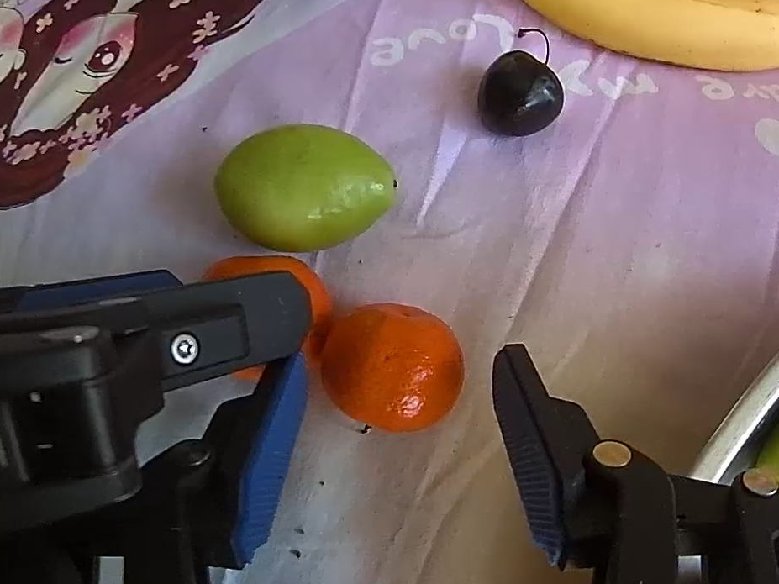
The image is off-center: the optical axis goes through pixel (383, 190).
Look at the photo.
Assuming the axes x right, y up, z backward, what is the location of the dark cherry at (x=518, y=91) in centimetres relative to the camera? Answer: [4.0, 4.1, -15.9]
